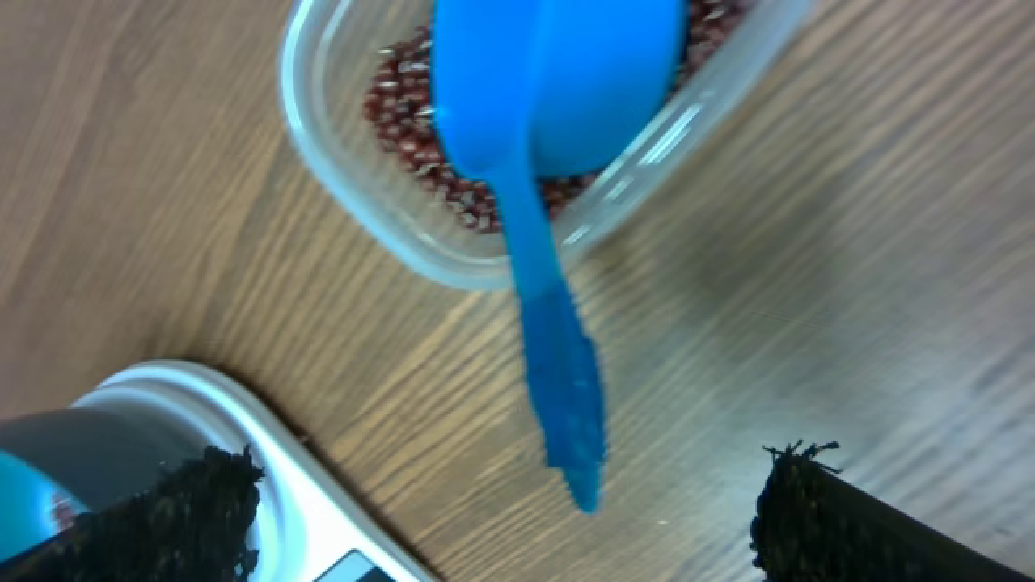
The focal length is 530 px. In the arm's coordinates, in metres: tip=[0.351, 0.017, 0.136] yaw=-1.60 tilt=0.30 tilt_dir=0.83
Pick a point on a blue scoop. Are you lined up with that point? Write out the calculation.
Blue scoop: pixel (552, 67)
Where the gripper would land: (539, 416)
Gap right in the image ~ -0.003 m
Gap up in the image ~ 0.079 m
Image right, in the arm's axes = (cos(yaw), sin(yaw)) = (cos(-1.60), sin(-1.60)) = (-0.029, -1.000)
Image up, in the arm's axes = (-sin(yaw), cos(yaw)) = (1.000, -0.029)
Move = gap right * image right + gap up * image up = -0.003 * (-0.029, -1.000) + 0.079 * (1.000, -0.029) = (0.079, 0.001) m
New position = tip + move = (0.351, 0.017) + (0.079, 0.001) = (0.430, 0.018) m
Distance to move = sqrt(0.079**2 + 0.001**2) = 0.079 m
Lined up (within 0.02 m)? 0.079 >= 0.02, so no
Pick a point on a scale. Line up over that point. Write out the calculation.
Scale: pixel (321, 542)
Where the gripper would land: (539, 416)
Gap right in the image ~ -0.133 m
Gap up in the image ~ -0.139 m
Image right, in the arm's axes = (cos(yaw), sin(yaw)) = (cos(-1.60), sin(-1.60)) = (-0.029, -1.000)
Image up, in the arm's axes = (-sin(yaw), cos(yaw)) = (1.000, -0.029)
Move = gap right * image right + gap up * image up = -0.133 * (-0.029, -1.000) + (-0.139) * (1.000, -0.029) = (-0.135, 0.137) m
New position = tip + move = (0.351, 0.017) + (-0.135, 0.137) = (0.216, 0.154) m
Distance to move = sqrt((-0.135)**2 + 0.137**2) = 0.192 m
Lined up before moving (within 0.02 m)? 0.192 >= 0.02, so no
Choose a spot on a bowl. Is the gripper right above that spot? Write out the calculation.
Bowl: pixel (340, 29)
Where the gripper would land: (539, 416)
Gap right in the image ~ -0.079 m
Gap up in the image ~ 0.098 m
Image right, in the arm's axes = (cos(yaw), sin(yaw)) = (cos(-1.60), sin(-1.60)) = (-0.029, -1.000)
Image up, in the arm's axes = (-sin(yaw), cos(yaw)) = (1.000, -0.029)
Move = gap right * image right + gap up * image up = -0.079 * (-0.029, -1.000) + 0.098 * (1.000, -0.029) = (0.100, 0.076) m
New position = tip + move = (0.351, 0.017) + (0.100, 0.076) = (0.451, 0.093) m
Distance to move = sqrt(0.100**2 + 0.076**2) = 0.126 m
Lined up (within 0.02 m)? 0.126 >= 0.02, so no
